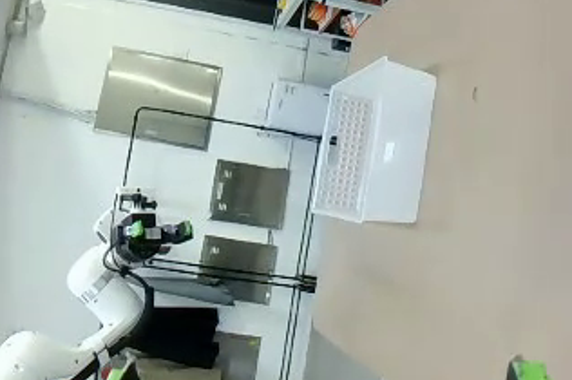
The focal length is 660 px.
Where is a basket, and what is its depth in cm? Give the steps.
Position in the image: (379, 145)
Endpoints: (363, 222), (387, 60)
Apparent size = sqrt((387 - 363)**2 + (222 - 60)**2) = 164 px
True size ~ 19.8 cm
Depth = focal length * true size / apparent size = 660 * 19.8 / 164 = 79.7 cm
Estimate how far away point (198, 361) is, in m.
4.158
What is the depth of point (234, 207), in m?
4.391
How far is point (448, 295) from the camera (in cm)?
69.4
